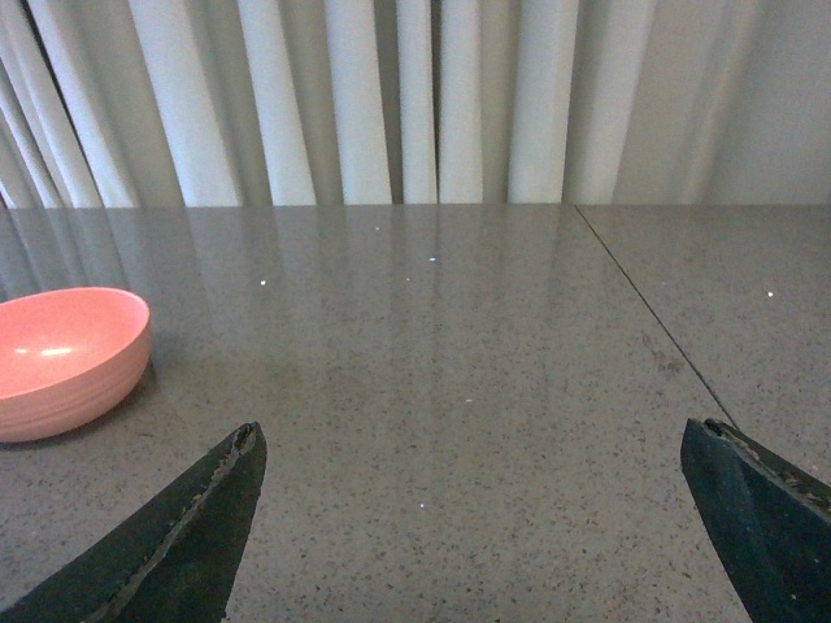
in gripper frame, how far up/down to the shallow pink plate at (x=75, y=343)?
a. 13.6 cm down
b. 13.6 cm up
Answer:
a.
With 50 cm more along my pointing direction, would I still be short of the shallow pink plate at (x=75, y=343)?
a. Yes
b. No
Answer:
b.
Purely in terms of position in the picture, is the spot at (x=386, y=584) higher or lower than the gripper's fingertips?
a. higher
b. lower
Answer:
b.
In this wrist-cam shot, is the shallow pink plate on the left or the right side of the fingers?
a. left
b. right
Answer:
a.
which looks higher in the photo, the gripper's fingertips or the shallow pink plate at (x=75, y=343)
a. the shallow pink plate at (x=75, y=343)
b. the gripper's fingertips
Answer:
a.
